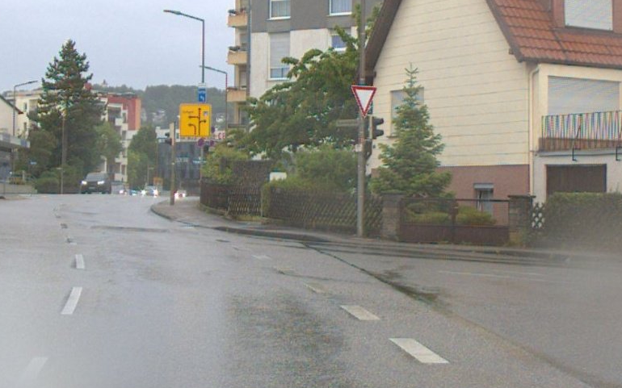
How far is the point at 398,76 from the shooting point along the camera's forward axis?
38.0 meters

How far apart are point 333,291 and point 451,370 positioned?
21.0 ft

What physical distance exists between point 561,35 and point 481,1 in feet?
7.59

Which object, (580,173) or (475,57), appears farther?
(475,57)

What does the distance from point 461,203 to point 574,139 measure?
345cm

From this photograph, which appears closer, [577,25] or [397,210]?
[397,210]

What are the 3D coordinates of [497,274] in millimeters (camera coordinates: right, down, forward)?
(2933, 1212, 20654)

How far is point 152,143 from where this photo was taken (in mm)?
62133

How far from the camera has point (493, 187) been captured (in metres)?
34.3

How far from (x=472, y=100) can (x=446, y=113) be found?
1.18 metres

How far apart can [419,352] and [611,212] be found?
17.1 metres

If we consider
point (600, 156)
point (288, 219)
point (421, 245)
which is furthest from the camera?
point (288, 219)

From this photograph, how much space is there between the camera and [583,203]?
29.0 metres

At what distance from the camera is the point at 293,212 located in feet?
114

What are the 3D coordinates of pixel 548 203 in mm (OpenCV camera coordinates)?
(5324, 206, 29363)

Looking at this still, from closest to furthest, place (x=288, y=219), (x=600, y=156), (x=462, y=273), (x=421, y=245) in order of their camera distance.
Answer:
(x=462, y=273)
(x=421, y=245)
(x=600, y=156)
(x=288, y=219)

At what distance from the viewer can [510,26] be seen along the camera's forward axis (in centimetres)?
3300

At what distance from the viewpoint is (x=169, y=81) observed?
204ft

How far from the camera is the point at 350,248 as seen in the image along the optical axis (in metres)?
27.1

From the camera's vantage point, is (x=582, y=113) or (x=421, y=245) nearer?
(x=421, y=245)

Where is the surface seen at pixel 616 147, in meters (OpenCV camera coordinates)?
(7.09, -1.04, 30.36)

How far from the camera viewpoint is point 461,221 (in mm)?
31672

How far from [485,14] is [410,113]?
3907 mm
